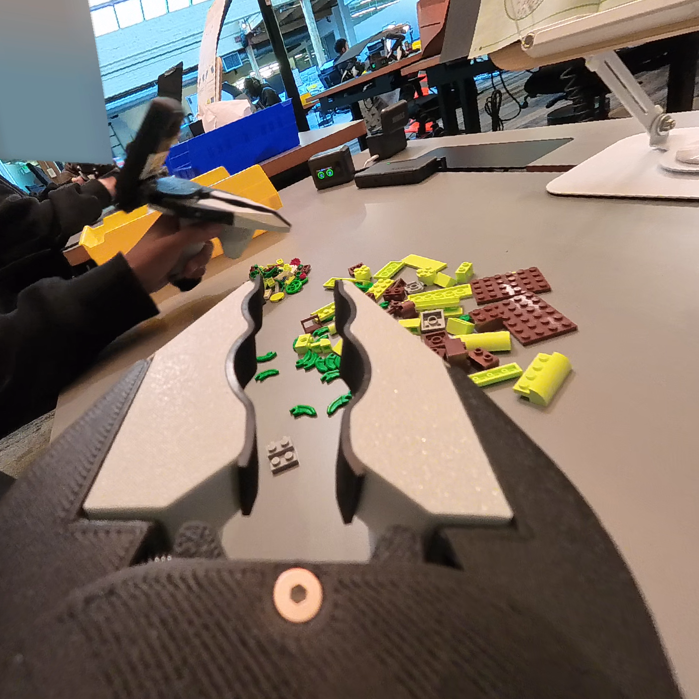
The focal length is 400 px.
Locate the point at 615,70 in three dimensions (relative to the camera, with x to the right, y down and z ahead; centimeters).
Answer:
(23.6, -25.2, 37.3)

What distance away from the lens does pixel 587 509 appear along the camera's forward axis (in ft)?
0.23

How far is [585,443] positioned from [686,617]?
0.221 ft

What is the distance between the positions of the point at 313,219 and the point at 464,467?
0.58m

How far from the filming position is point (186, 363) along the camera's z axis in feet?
0.29

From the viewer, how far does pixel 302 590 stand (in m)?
0.06

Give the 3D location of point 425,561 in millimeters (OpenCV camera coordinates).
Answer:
(12, 34, 71)

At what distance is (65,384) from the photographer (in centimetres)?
39.9

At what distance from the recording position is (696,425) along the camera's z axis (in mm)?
191

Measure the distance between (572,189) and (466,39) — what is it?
0.20 meters

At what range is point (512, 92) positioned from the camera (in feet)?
14.18

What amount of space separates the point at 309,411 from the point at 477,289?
15.8cm

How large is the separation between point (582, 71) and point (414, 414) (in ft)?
6.66

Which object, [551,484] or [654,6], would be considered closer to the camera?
[551,484]

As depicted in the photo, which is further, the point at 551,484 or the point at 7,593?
the point at 551,484

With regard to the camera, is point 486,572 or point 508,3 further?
point 508,3

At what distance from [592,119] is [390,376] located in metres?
2.54

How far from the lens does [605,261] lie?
1.004ft

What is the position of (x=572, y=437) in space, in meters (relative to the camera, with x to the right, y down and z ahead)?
(0.100, 0.039, 0.202)

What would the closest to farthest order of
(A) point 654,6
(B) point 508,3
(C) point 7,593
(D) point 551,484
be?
(C) point 7,593 < (D) point 551,484 < (A) point 654,6 < (B) point 508,3

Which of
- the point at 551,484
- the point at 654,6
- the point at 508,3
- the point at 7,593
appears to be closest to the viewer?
the point at 7,593

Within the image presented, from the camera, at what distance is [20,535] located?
0.06 metres

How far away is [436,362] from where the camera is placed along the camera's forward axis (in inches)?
3.88
